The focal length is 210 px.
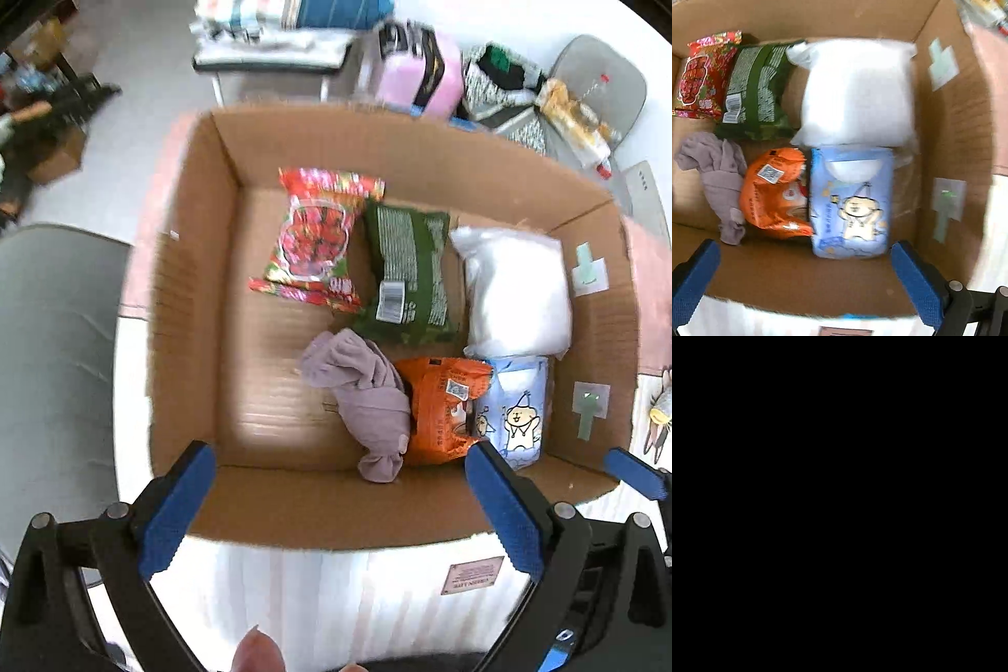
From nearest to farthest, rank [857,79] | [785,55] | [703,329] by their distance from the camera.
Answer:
[857,79] < [785,55] < [703,329]

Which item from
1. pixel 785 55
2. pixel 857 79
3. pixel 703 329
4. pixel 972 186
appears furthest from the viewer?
pixel 703 329

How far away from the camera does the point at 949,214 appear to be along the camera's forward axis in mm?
150

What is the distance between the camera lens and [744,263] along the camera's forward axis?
0.142m

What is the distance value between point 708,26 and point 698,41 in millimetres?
33

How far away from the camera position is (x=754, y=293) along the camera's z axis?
4.21 inches

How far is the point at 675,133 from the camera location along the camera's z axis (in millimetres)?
202

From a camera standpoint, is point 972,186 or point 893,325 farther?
point 893,325

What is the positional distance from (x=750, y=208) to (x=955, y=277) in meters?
0.172

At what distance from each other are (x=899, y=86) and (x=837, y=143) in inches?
2.73

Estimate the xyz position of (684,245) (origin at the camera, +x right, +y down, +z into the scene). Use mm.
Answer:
(-149, 75, 149)

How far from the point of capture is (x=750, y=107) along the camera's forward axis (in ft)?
0.550

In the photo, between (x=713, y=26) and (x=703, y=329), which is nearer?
(x=713, y=26)

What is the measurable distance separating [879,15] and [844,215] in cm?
20.3

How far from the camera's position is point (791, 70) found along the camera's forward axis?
0.202 meters

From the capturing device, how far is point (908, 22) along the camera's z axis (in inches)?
6.78

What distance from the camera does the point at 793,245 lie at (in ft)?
0.634

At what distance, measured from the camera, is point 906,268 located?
0.094 m

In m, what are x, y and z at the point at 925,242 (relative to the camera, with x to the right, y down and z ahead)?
(0.087, 0.071, 0.182)

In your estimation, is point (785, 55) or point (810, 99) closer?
point (810, 99)

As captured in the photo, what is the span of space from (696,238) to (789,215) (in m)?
0.111

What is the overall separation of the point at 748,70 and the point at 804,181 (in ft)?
0.399

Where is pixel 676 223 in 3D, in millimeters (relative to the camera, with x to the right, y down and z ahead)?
(-209, 70, 198)
